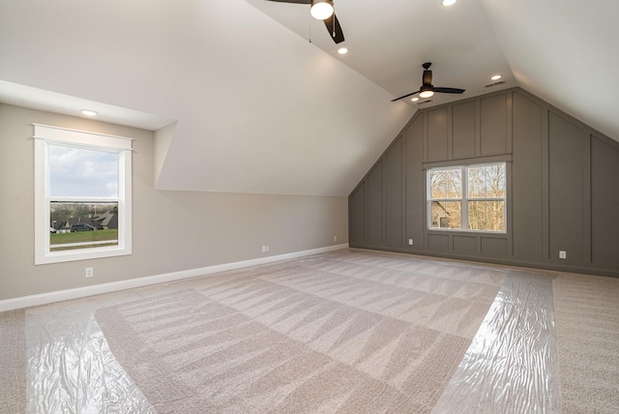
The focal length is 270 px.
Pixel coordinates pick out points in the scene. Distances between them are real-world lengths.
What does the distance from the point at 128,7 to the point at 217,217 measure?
10.2ft

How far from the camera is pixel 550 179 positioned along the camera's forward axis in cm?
473

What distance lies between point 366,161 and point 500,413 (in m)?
5.61

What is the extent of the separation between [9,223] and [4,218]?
8cm

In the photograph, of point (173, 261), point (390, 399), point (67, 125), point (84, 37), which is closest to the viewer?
point (390, 399)

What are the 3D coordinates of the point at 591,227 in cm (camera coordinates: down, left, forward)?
(34, -465, 440)

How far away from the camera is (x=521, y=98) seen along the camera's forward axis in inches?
196

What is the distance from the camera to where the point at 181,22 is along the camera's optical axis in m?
2.58

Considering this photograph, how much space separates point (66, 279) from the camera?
333 centimetres

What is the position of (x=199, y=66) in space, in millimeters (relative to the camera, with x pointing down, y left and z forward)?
(-1601, 1249, 3035)

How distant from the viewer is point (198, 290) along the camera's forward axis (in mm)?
3695

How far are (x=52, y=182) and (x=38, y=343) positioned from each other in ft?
6.78

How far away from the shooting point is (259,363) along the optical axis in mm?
1999

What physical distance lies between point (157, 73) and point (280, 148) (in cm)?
223

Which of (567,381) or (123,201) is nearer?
(567,381)

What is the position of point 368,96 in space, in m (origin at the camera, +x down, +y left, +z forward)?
(-2.04, -1.10, 4.91)

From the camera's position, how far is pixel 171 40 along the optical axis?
8.82ft

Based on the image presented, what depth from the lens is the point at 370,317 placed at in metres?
2.81

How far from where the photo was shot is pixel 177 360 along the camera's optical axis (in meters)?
2.03

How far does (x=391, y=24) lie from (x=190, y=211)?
3.91 meters

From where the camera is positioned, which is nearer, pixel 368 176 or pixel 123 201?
pixel 123 201

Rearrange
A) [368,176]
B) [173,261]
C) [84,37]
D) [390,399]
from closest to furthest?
1. [390,399]
2. [84,37]
3. [173,261]
4. [368,176]

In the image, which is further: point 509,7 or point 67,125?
point 67,125
